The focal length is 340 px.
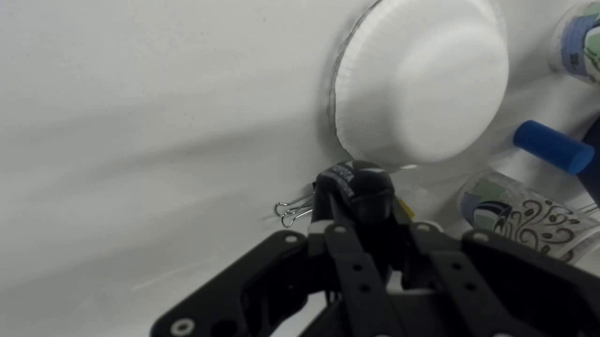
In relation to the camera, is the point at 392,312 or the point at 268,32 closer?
the point at 392,312

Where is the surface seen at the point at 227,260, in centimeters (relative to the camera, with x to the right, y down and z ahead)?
(-6.4, 7.7, 29.6)

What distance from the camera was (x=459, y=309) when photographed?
0.080m

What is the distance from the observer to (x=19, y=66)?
17.4 centimetres

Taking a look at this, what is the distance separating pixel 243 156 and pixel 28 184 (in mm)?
129

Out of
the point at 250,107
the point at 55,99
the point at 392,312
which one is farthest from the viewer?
the point at 250,107

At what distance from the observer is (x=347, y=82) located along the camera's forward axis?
0.232m

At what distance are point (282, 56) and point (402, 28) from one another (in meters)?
0.077

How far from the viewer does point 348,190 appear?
0.491ft

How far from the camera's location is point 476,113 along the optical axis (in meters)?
0.244

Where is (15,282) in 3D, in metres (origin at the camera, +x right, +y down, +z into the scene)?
(-0.196, 0.077, 0.236)

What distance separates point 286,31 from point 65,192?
171 millimetres

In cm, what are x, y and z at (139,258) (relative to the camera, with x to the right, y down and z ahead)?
(-12.4, 6.7, 26.2)

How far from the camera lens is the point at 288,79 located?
0.229 metres

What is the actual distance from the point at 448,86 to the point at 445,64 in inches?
0.62

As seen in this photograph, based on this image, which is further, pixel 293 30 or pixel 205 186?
pixel 205 186

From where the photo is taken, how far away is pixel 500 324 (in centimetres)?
7.4

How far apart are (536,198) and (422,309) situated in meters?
0.297

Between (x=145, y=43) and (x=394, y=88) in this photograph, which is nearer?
(x=145, y=43)

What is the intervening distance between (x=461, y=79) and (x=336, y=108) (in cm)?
8.3

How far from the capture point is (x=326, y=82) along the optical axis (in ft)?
0.786

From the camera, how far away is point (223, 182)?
254 millimetres

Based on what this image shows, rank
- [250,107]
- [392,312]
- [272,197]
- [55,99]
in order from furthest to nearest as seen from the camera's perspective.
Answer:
[272,197]
[250,107]
[55,99]
[392,312]
